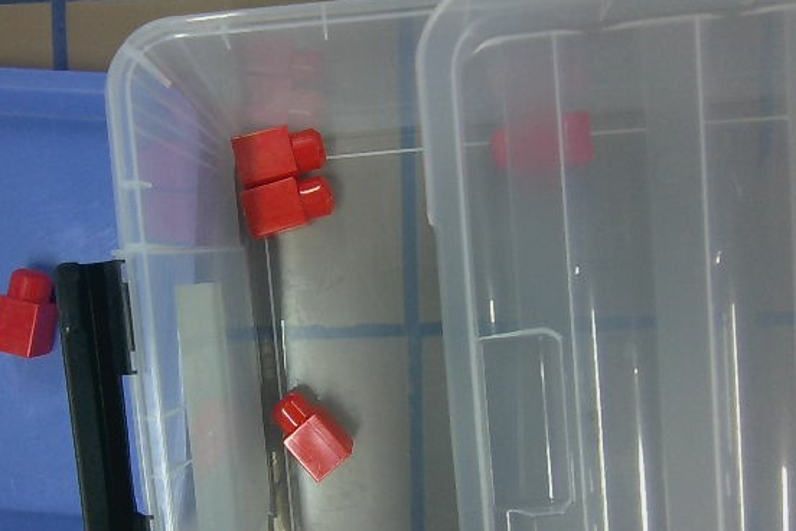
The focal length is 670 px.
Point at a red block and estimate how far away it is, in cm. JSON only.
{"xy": [22, 326], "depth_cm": 44.3}
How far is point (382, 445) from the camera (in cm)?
47.6
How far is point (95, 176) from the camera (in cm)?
46.6
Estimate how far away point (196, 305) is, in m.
0.355
